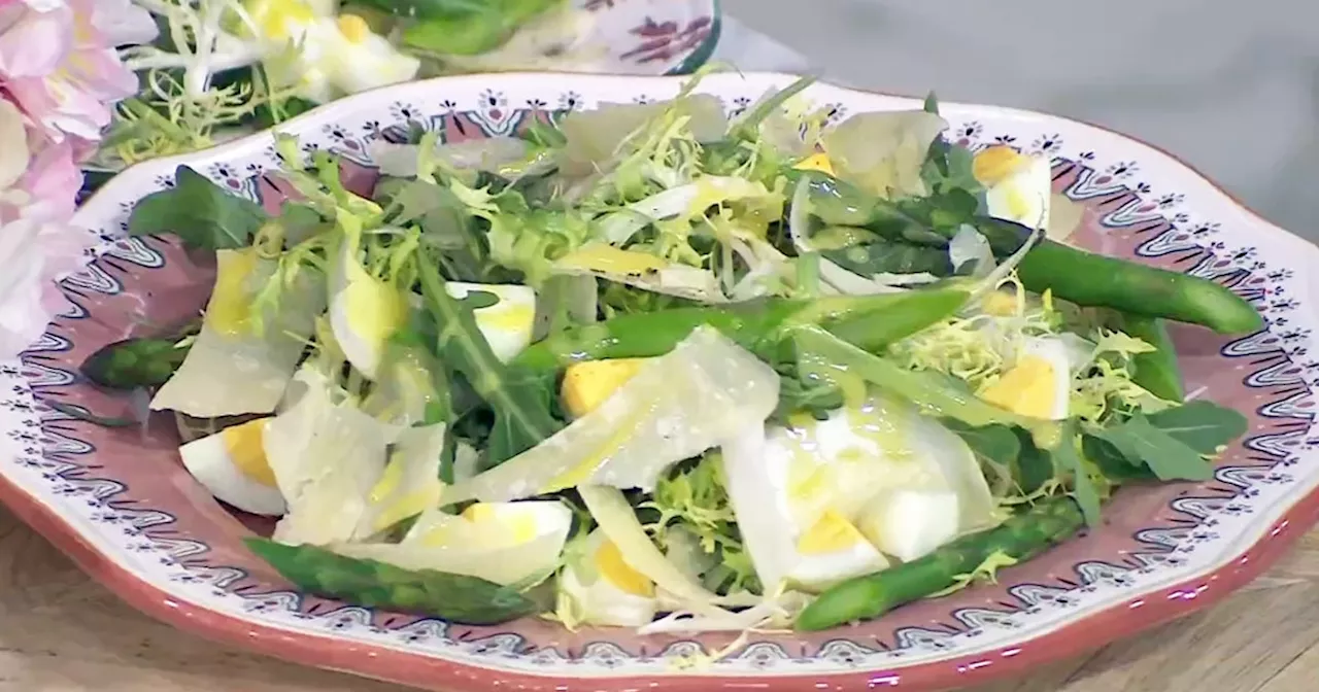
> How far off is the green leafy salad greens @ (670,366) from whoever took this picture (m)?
0.703 m
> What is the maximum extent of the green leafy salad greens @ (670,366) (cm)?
37.0 cm
